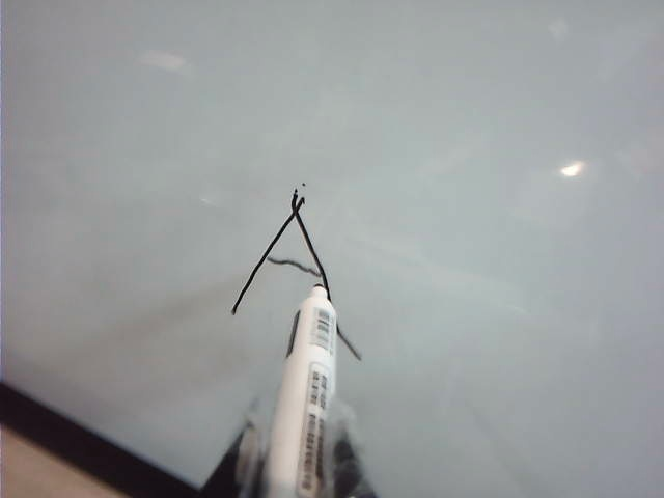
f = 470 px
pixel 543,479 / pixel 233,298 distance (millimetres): 235
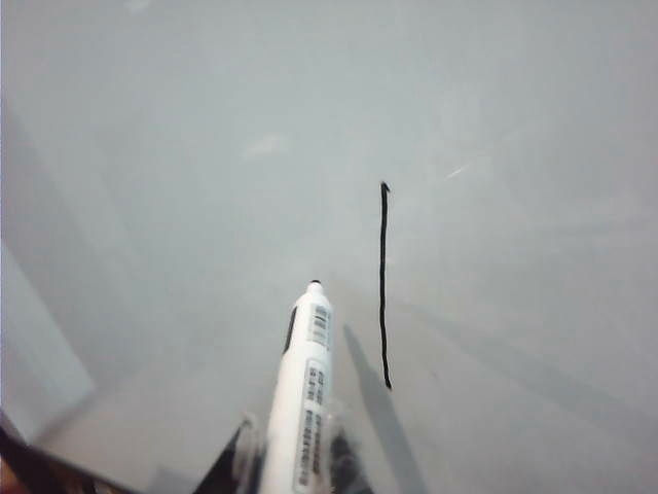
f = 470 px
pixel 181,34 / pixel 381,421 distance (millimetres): 219
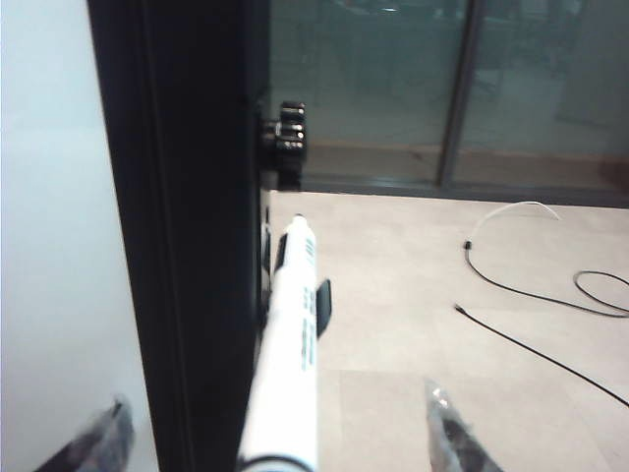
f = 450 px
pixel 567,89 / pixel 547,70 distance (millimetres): 138
